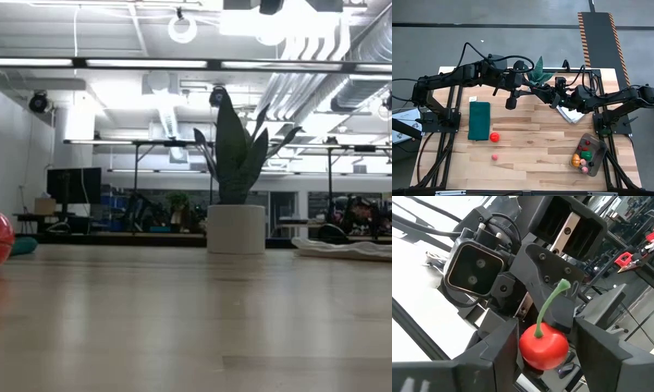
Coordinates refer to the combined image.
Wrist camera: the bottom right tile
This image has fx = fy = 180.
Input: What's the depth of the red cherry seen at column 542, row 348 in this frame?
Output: Approximately 3.3 in
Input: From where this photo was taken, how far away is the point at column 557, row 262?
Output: Approximately 5.8 in
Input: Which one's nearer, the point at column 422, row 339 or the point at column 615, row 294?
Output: The point at column 422, row 339
